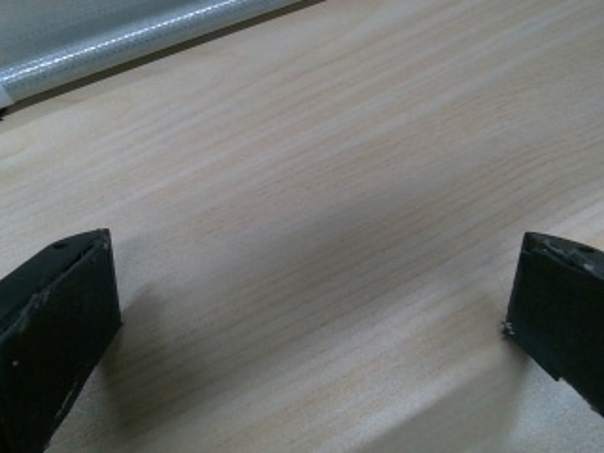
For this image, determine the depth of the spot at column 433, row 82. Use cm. 15
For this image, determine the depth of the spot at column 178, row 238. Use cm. 12
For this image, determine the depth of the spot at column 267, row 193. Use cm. 12
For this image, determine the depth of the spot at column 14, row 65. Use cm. 12
